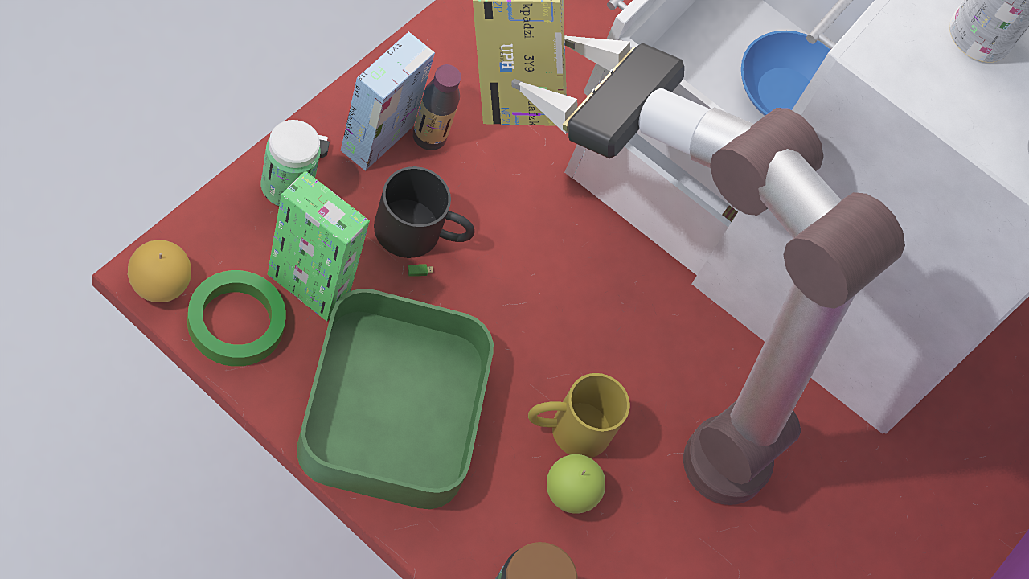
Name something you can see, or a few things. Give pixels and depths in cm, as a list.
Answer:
- bin (395,399): 196.5 cm
- mug (416,213): 207.4 cm

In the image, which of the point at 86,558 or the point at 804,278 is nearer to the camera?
the point at 804,278

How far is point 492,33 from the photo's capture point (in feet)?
5.916

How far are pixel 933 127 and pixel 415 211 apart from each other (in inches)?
25.65

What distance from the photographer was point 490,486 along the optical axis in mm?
1945

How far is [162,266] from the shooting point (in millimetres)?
1914

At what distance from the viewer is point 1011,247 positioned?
1.716 meters

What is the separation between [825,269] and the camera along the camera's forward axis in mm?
1588

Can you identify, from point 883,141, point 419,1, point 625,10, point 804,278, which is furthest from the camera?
point 419,1

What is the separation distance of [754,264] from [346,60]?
125.5 cm

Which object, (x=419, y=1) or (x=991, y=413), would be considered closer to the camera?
(x=991, y=413)

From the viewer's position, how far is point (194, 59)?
3004 millimetres

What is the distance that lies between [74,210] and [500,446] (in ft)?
3.760

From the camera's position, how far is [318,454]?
1918 millimetres

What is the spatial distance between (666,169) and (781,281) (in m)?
0.250

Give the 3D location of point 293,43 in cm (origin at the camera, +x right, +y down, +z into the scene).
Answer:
(-38.2, -42.6, 305.9)

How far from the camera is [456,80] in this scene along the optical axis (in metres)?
2.015

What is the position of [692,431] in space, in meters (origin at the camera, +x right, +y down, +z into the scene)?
(0.204, 0.162, 2.025)
